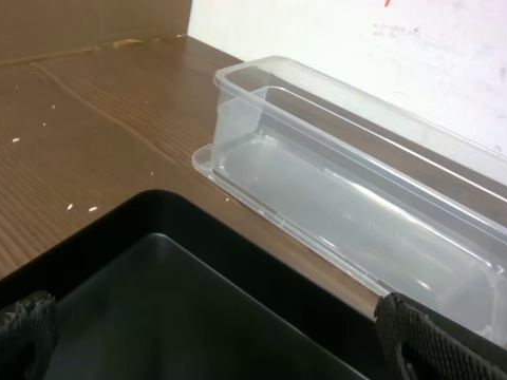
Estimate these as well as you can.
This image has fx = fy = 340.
Operator: Would the hand remain short of the black tray at (186, 306) following a 0.05m forward move along its axis?
(1) Yes (2) No
Robot: 1
Operator: Which side would I find the black tray at (186, 306) on relative to my fingers, left or right?
(1) right (2) left
Robot: 2
